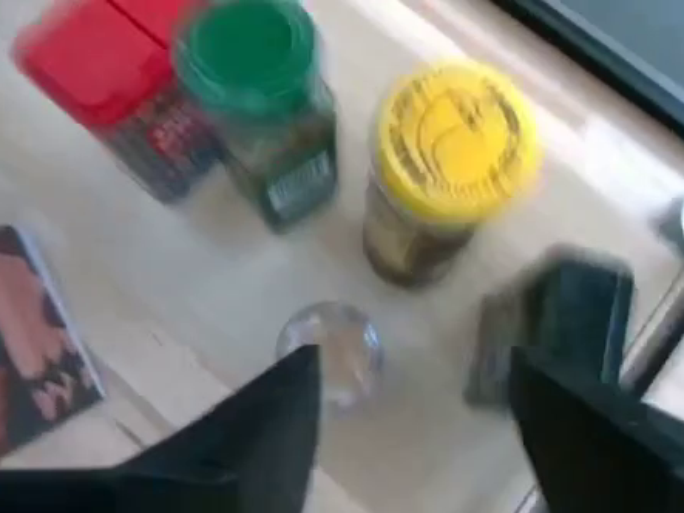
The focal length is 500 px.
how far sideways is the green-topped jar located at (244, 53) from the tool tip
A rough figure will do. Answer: 5 cm to the left.
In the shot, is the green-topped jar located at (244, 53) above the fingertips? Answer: Yes.
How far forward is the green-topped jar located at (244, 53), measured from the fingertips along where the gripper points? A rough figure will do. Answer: 6 cm.
